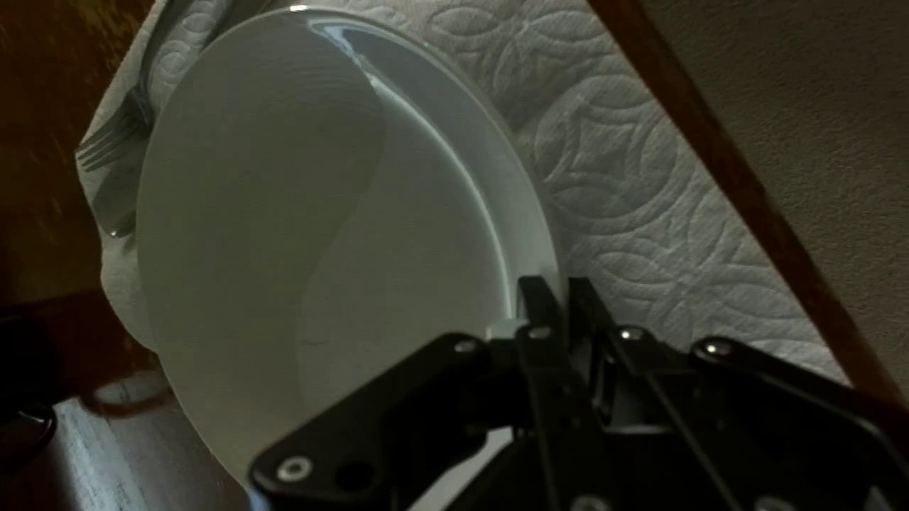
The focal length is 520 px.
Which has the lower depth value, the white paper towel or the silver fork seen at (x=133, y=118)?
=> white paper towel
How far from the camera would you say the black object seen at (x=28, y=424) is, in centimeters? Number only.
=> 37.5
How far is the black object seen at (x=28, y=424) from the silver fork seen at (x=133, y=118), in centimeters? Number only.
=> 25.6
